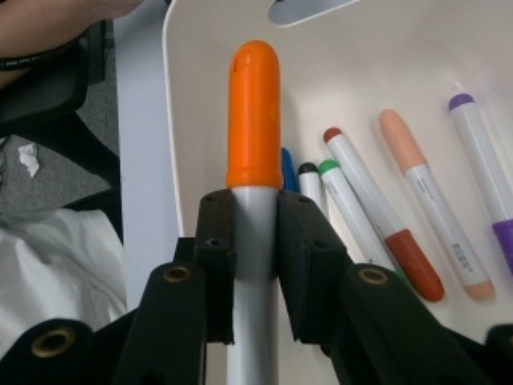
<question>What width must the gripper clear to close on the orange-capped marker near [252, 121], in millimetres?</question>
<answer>16</answer>
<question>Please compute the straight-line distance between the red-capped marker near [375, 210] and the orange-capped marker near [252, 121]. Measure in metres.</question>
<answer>0.164</answer>
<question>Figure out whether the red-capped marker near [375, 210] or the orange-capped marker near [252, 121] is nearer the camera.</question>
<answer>orange-capped marker</answer>
